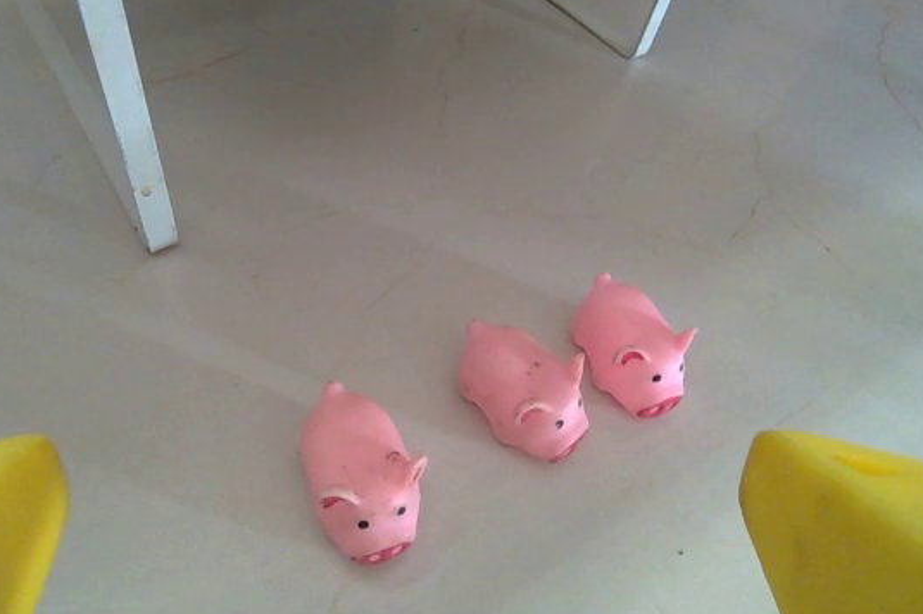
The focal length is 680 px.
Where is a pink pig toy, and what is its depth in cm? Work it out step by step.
Position in the image: (361, 471)
Edges: (308, 419), (413, 538)
Apparent size = √((413 - 308)² + (538 - 419)²) = 159 px
Actual size ≈ 4.5 cm
Distance from the camera = focal length · actual size / apparent size = 680 · 4.5 / 159 = 19.2 cm
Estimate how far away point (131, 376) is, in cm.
22.8
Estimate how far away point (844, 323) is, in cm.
27.4
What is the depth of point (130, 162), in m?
0.226
